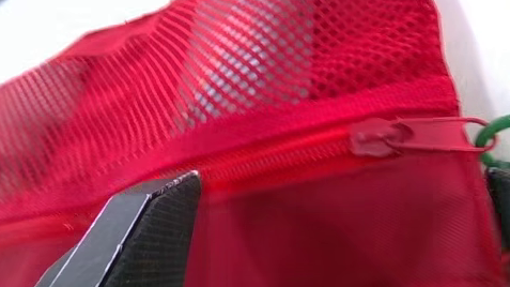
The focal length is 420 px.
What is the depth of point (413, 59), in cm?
10.9
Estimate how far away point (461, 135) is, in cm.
9.3
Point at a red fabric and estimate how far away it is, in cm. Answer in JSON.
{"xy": [240, 84], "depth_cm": 12.5}
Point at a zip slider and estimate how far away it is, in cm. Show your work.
Position in the image: (375, 137)
Edge pixels: (351, 137), (467, 137)
Span in pixels = 467 - 351 = 116 px
Real span: about 2.6 cm
Depth = focal length * real span / span in pixels = 420 * 2.6 / 116 = 9.4 cm
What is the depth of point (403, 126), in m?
0.094
